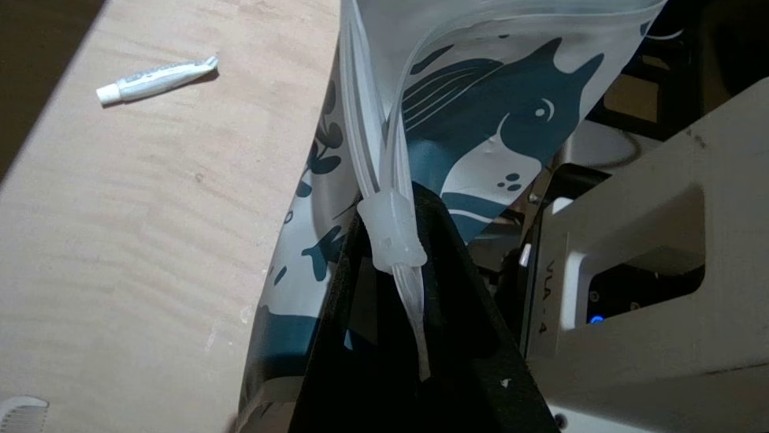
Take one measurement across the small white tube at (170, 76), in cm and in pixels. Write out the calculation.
Physical span ~ 7.3 cm
Endpoints: (97, 99), (217, 62)
Apparent span = sqrt((217 - 97)**2 + (99 - 62)**2) = 126 px
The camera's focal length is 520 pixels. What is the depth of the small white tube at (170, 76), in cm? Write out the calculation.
Depth = focal length * physical span / apparent span = 520 * 7.3 / 126 = 30.1 cm
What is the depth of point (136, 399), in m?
0.26
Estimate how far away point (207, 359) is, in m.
0.27
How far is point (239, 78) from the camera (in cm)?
32.7
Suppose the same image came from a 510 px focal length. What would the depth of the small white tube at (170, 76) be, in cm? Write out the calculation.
Depth = focal length * physical span / apparent span = 510 * 7.3 / 126 = 29.5 cm
